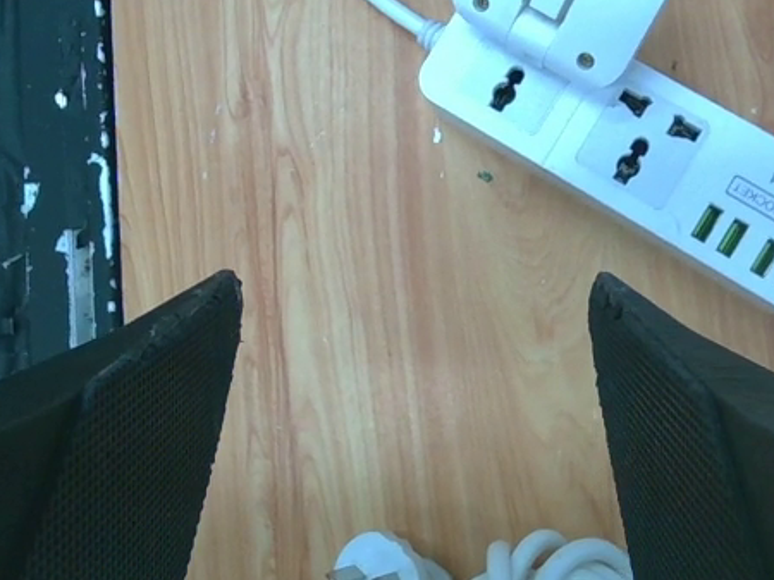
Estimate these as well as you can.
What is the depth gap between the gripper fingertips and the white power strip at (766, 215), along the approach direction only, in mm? 70
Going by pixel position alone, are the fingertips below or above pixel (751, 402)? above
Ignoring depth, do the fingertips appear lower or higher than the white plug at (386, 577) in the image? higher
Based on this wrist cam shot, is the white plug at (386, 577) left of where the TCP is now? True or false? true
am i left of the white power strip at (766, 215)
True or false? true
